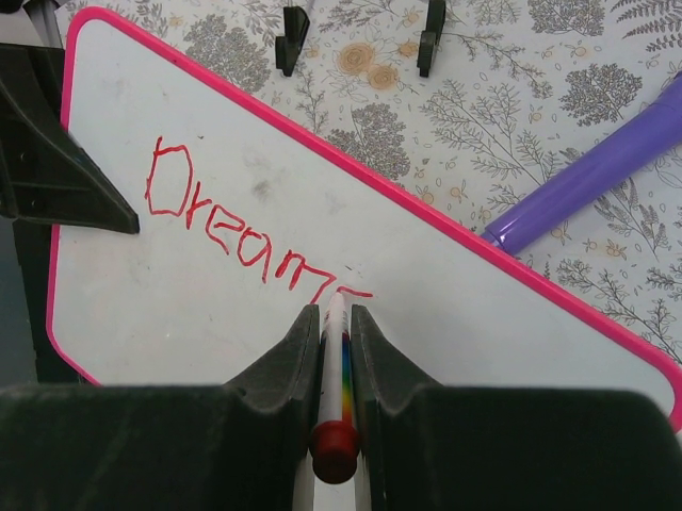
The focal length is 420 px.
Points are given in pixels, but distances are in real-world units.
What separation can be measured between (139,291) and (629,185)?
37.2cm

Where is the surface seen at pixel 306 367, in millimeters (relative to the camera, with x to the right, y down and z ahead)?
(-8, 24, 92)

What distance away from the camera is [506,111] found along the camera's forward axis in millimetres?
372

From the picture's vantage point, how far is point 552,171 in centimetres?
34.7

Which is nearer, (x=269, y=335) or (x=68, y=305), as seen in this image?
(x=269, y=335)

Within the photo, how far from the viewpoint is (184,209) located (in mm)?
233

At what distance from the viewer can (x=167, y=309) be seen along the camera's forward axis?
265mm

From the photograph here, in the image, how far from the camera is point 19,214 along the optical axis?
0.256 m

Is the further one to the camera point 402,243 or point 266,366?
point 402,243

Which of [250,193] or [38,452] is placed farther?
[250,193]

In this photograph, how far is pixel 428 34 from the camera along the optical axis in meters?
0.377

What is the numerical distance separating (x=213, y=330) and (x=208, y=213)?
0.240 feet

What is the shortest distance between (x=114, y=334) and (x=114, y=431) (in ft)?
1.001

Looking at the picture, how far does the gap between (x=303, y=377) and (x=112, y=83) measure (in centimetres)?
21.5

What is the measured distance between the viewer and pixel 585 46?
36.7cm

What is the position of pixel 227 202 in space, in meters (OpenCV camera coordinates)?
(-0.060, -0.030, 0.220)

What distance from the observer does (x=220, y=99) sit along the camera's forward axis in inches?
7.93
